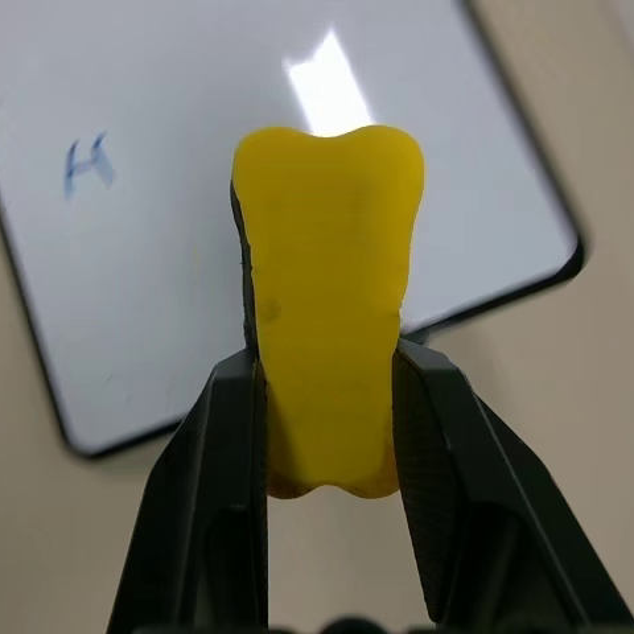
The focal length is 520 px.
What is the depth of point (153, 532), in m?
0.06
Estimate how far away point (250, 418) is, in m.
0.07
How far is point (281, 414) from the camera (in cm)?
8.8
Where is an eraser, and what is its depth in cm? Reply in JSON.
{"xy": [328, 304], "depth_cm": 8.9}
